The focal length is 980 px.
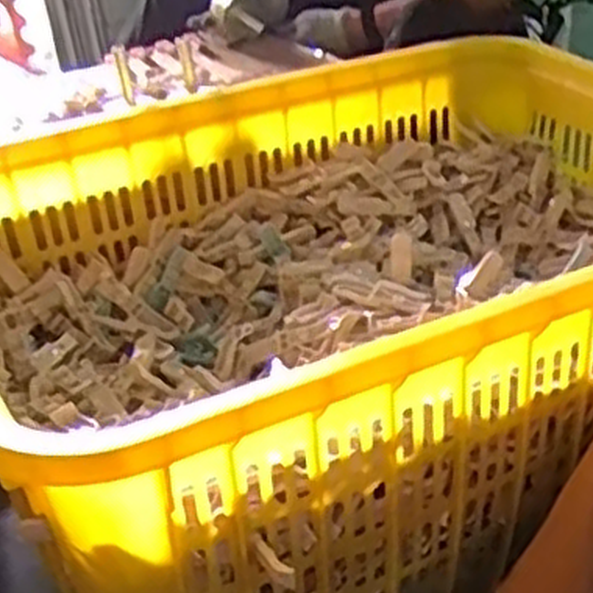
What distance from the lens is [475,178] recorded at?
1.27 metres

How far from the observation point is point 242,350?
3.311 feet

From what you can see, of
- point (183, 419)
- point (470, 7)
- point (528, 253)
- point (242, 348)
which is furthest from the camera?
point (470, 7)

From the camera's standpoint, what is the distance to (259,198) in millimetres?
1245

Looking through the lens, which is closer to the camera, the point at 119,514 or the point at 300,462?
the point at 119,514

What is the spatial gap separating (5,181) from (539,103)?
660mm

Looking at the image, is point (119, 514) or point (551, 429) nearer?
point (119, 514)

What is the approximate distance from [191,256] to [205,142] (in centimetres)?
14.0

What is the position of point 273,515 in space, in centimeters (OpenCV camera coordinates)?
(-1.8, 16.6, 73.8)

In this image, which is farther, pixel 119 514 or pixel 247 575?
pixel 247 575

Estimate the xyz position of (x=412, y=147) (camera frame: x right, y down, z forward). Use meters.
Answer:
(0.153, -0.193, 1.308)

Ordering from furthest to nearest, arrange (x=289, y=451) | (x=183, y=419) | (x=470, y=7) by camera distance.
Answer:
(x=470, y=7)
(x=289, y=451)
(x=183, y=419)

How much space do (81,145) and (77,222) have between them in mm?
84

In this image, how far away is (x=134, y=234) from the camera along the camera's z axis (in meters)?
1.20

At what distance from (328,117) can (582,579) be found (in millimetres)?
711

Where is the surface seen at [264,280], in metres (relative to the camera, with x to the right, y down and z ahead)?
(-0.036, -0.017, 1.156)

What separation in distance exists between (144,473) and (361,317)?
1.255ft

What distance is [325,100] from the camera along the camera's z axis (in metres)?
1.27

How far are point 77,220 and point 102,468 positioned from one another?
0.59 m

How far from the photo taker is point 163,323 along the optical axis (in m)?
1.14

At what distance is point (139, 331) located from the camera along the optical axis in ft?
3.58

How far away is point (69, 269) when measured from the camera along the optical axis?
1.19 meters

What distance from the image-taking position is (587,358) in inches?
32.59
